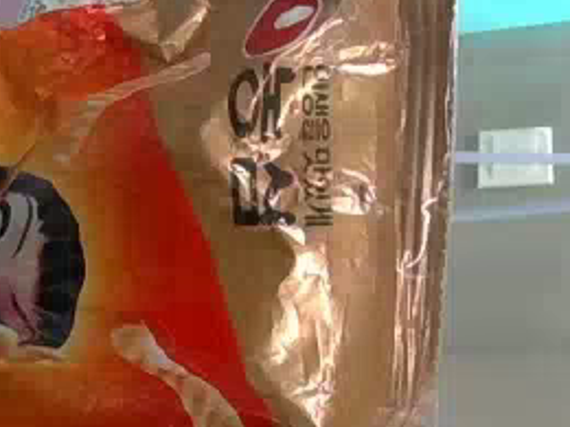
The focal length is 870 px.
Need depth of the surface at column 356, row 3 from the camera.
(A) 7.2 cm
(B) 13.7 cm
(C) 26.1 cm
Answer: B
Find the real distance, not the image one, between the surface at column 360, row 386 and the surface at column 540, row 239.
(A) 18.3 cm
(B) 69.3 cm
(C) 35.6 cm
(D) 134.8 cm
Answer: D
Let me check the distance from the surface at column 279, row 104 to the surface at column 248, row 220.
Answer: 1.8 cm
